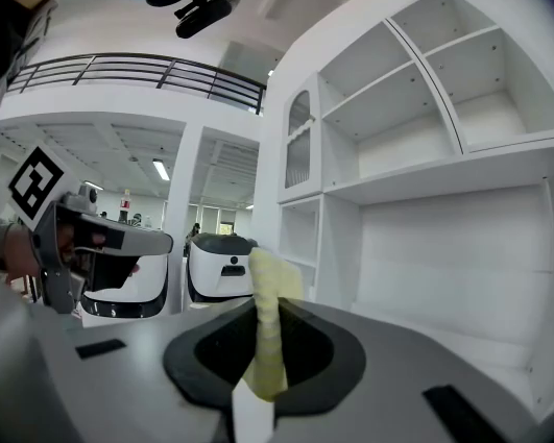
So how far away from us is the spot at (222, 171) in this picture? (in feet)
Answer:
11.6
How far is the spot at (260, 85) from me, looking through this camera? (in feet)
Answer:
7.4
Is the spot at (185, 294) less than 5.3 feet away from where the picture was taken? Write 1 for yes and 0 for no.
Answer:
1
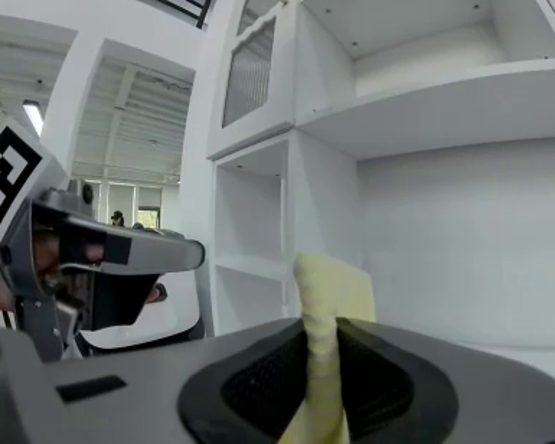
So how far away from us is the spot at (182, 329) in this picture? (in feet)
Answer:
2.7
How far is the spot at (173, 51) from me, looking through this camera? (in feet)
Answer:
4.8
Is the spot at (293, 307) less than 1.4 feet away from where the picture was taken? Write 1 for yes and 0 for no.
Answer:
1
